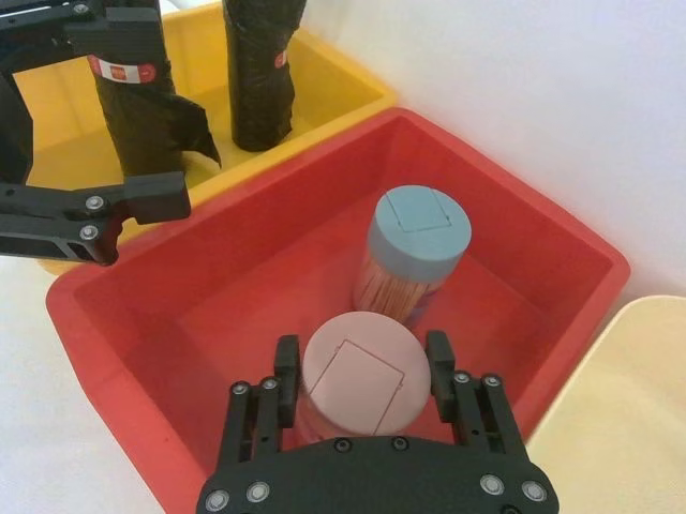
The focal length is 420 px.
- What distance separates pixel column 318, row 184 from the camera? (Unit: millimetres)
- 252mm
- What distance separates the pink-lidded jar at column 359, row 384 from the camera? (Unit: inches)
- 5.9in
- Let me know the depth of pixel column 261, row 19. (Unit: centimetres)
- 23.7cm
